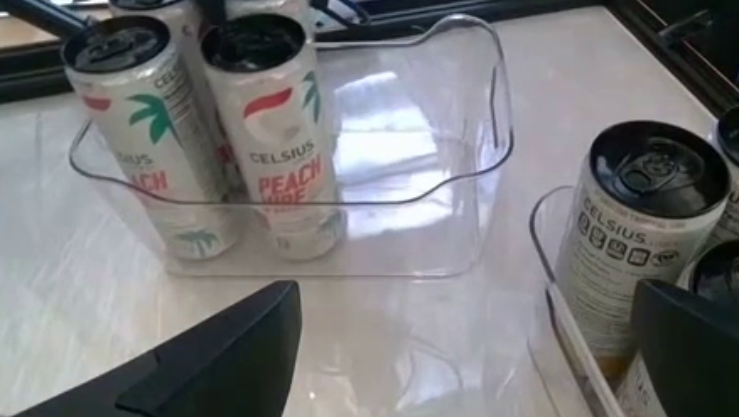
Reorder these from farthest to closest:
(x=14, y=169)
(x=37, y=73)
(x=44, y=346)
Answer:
(x=37, y=73)
(x=14, y=169)
(x=44, y=346)

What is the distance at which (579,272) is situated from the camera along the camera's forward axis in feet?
0.78

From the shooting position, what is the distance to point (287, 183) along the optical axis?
1.080 ft

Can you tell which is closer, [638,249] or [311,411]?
[638,249]

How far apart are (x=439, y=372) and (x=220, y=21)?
0.817 ft

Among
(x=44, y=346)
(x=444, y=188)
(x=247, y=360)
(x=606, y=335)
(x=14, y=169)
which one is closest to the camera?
(x=247, y=360)

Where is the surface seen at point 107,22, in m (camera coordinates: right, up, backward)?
(-0.145, 0.104, -0.317)

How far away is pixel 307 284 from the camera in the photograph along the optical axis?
15.19 inches

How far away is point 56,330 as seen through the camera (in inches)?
14.90

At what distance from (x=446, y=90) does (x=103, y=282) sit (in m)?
0.33

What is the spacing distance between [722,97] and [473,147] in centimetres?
23.5

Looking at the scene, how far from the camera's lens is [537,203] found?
1.348 ft

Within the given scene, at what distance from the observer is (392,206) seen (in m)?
0.43

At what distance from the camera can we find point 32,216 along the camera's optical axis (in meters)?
0.45

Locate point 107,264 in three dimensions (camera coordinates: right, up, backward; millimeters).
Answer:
(-189, -40, -413)

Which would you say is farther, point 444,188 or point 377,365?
point 444,188

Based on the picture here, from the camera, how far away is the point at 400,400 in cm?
32.3

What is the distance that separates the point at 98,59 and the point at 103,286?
0.17m

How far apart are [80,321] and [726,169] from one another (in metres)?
0.39

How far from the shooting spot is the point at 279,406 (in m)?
0.10

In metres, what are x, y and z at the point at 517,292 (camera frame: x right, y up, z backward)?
(0.101, -0.058, -0.365)

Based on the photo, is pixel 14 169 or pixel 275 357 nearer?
pixel 275 357

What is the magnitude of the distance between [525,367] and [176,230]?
239 millimetres
